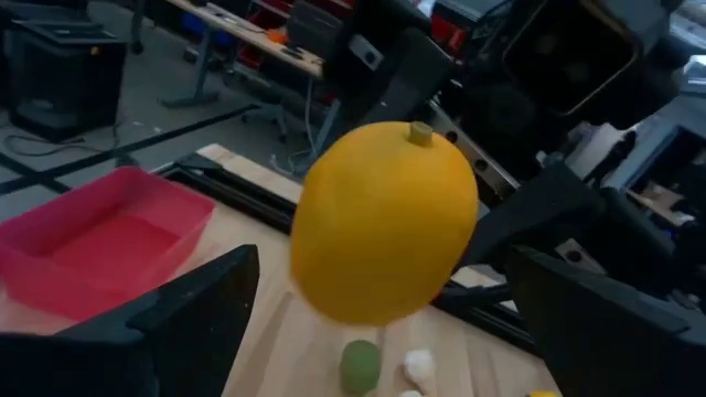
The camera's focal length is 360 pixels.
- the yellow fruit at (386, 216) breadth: 5 cm
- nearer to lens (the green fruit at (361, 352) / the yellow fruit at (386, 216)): The yellow fruit
